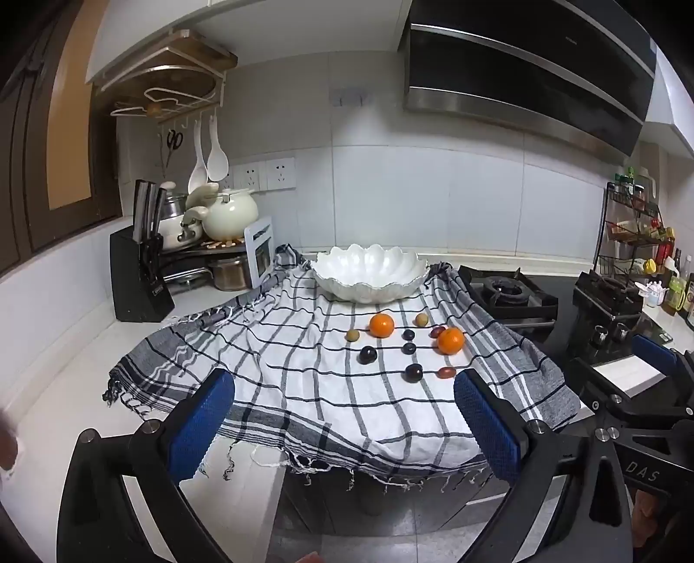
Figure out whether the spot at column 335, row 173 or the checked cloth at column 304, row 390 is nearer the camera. The checked cloth at column 304, row 390
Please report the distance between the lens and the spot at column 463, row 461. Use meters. 0.273 m
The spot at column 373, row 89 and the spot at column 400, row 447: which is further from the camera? The spot at column 373, row 89
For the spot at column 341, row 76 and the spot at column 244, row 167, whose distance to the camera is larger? The spot at column 244, row 167
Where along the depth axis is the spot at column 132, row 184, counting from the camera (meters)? 0.611 m
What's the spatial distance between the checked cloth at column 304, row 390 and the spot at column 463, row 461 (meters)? 0.244 m
